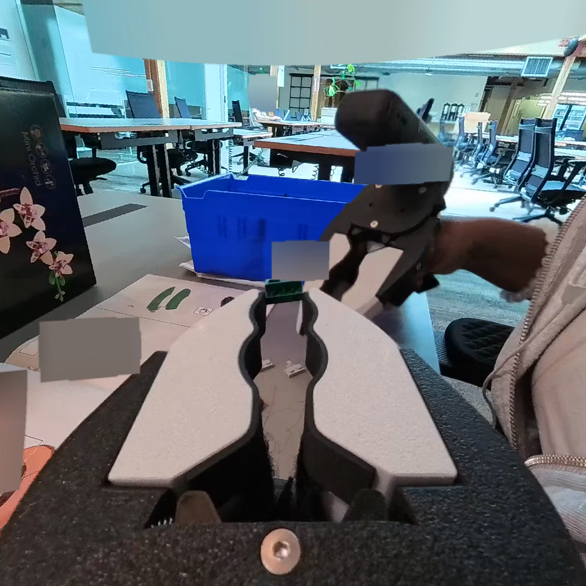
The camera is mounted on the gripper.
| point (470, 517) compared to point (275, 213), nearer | point (470, 517) |
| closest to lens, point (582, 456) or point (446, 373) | point (582, 456) |
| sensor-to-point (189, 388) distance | 8 cm |
